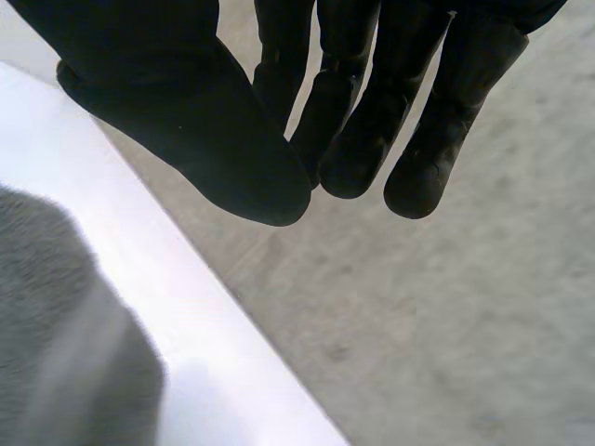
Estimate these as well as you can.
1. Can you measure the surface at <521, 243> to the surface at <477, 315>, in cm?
11 cm
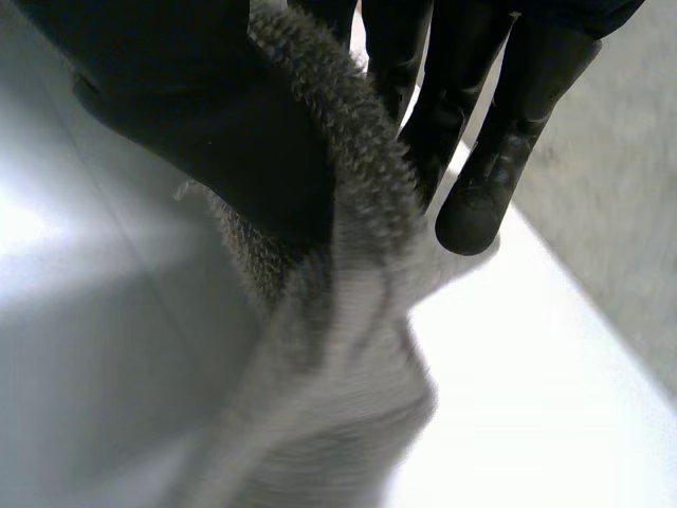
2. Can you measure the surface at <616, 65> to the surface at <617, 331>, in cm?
33 cm
